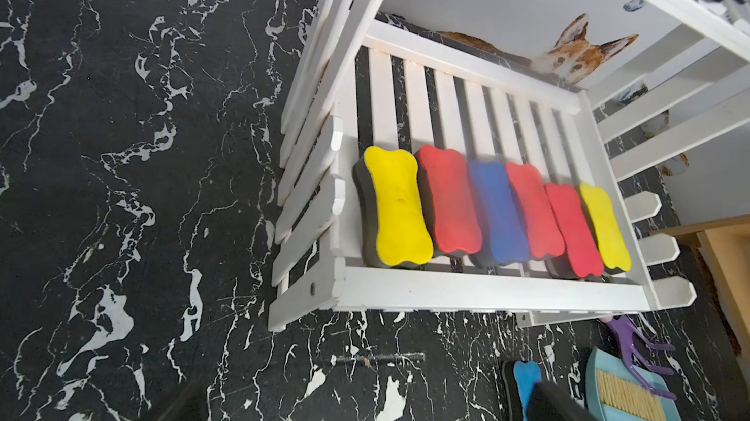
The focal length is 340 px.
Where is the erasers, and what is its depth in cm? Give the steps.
Position in the image: (498, 212)
Endpoints: (493, 162), (505, 265)
Apparent size = √((505 − 493)² + (265 − 162)²) = 104 px
True size ≈ 7.1 cm
Distance from the camera = focal length × true size / apparent size = 340 × 7.1 / 104 = 23.2 cm
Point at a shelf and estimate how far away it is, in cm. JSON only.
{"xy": [473, 287], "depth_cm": 21.2}
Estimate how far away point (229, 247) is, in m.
0.301
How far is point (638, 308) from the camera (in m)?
0.275
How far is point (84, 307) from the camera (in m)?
0.246
